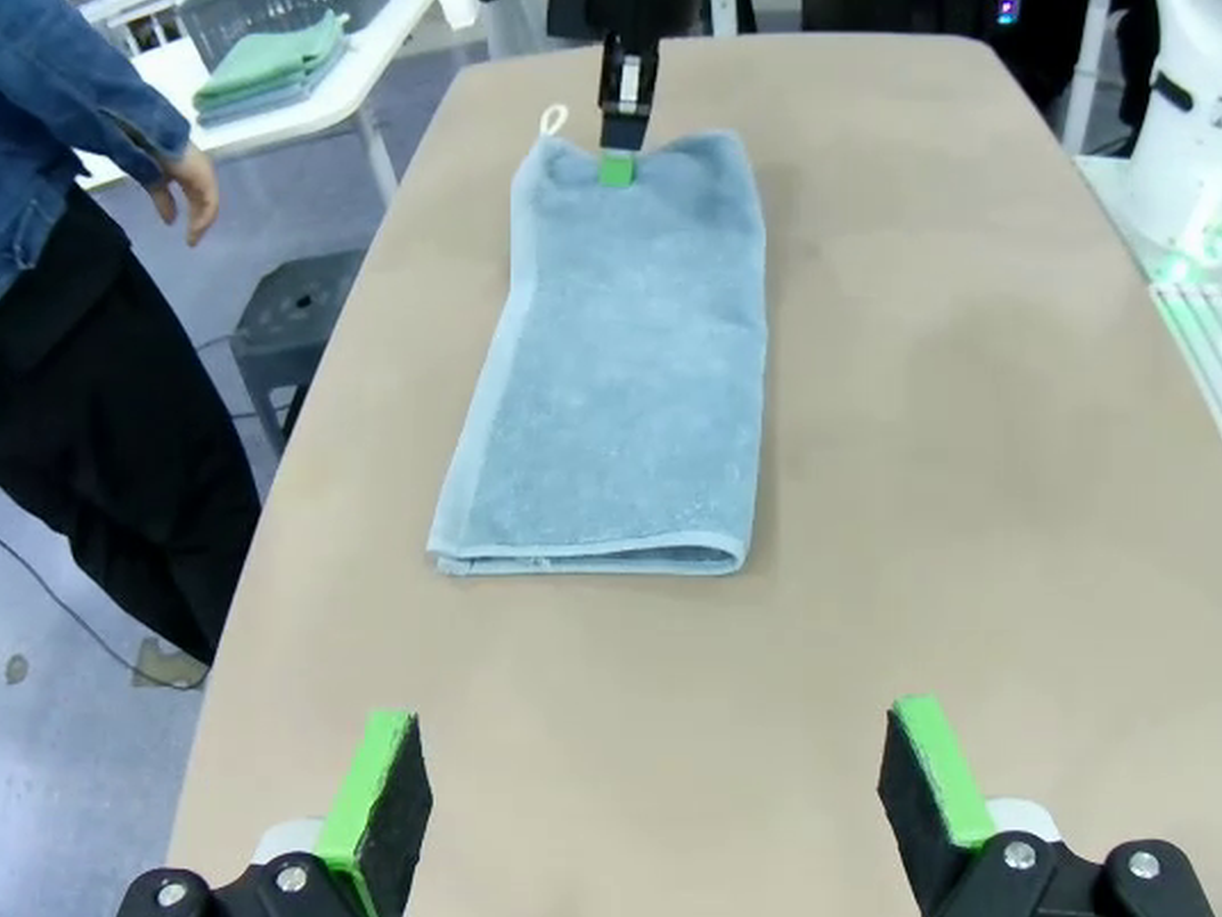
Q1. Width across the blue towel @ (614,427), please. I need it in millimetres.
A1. Something like 177 millimetres.

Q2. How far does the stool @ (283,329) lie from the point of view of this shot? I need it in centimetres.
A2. Somewhere near 134 centimetres.

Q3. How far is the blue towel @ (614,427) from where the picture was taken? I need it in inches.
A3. I'd say 19 inches.

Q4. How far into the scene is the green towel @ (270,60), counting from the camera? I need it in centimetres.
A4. 87 centimetres.

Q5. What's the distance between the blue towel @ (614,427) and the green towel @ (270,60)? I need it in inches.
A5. 31 inches

